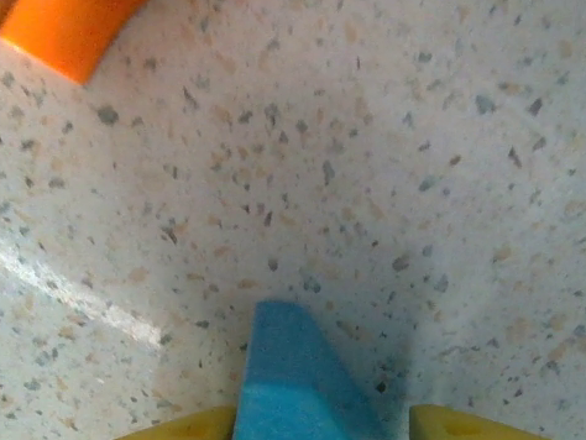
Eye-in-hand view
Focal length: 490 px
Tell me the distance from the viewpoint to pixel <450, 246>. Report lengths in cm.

Around 9.6 cm.

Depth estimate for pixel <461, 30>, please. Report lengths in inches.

3.5 in.

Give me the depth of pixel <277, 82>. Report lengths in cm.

It's 9.1 cm away.

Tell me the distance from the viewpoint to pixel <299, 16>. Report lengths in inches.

The depth is 3.5 in.

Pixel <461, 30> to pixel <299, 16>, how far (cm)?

3.0 cm or so.

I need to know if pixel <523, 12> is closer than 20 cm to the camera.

yes

